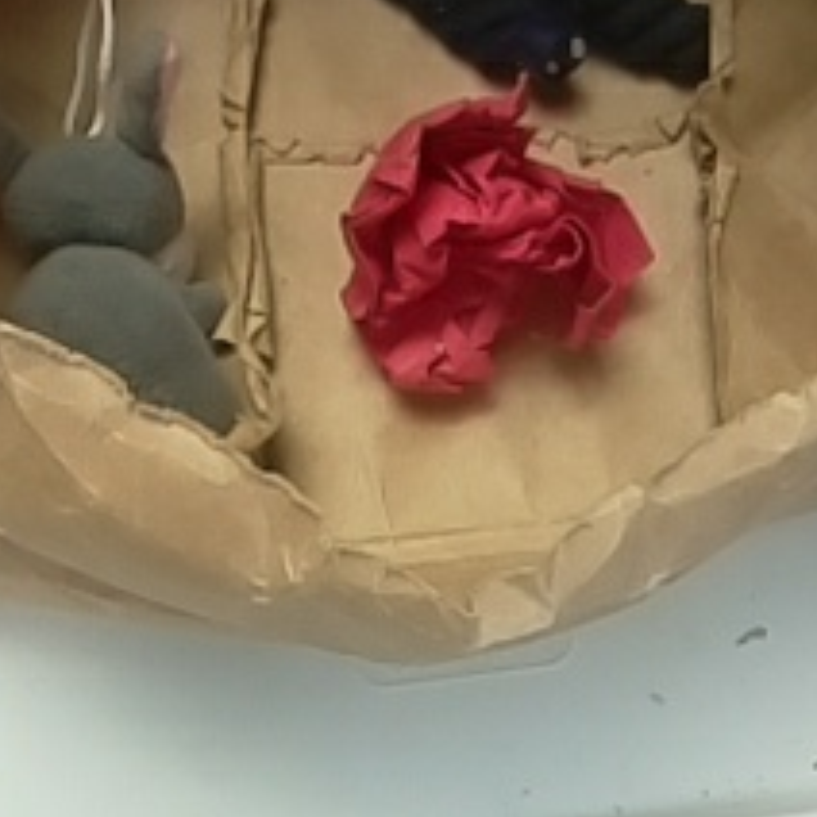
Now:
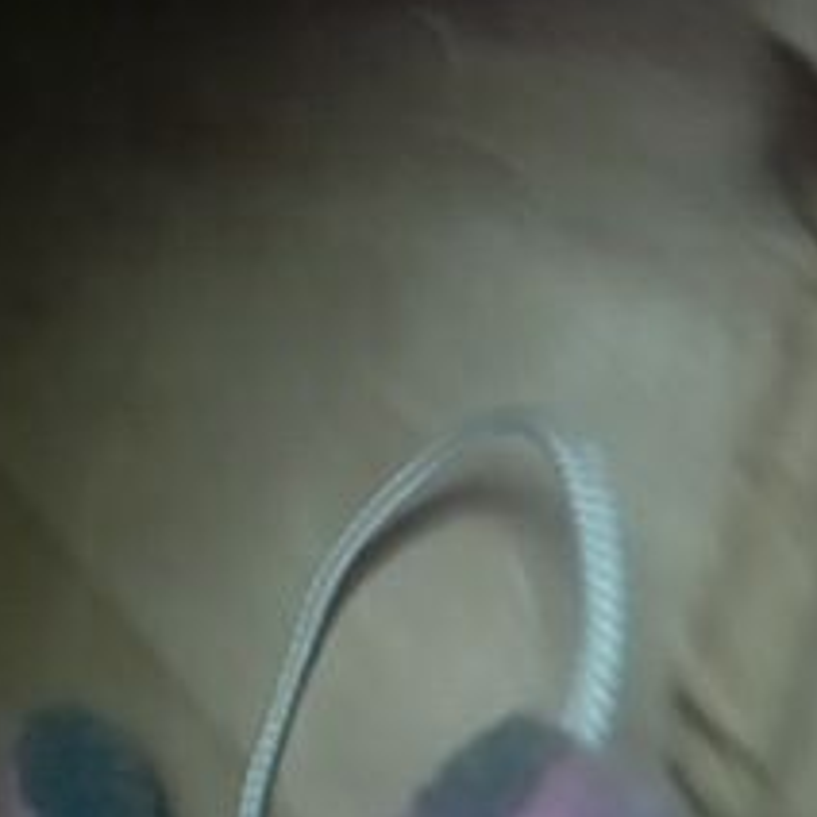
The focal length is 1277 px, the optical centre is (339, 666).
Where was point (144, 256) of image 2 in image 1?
[46, 13]
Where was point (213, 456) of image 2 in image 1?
[77, 68]
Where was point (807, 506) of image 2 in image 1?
[250, 55]
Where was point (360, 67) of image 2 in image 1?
out of view
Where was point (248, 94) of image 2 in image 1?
out of view
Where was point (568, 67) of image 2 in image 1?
out of view
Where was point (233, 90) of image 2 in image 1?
out of view
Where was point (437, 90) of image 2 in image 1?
out of view
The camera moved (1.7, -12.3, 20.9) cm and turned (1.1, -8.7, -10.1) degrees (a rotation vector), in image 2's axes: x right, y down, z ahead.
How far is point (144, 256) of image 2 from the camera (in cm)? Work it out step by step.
Same point in image 1: (46, 13)
Lens distortion: too large to triangulate
Depth ≈ 9.1 cm
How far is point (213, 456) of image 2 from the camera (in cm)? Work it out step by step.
Same point in image 1: (77, 68)
Lens distortion: too large to triangulate
Depth ≈ 8.9 cm
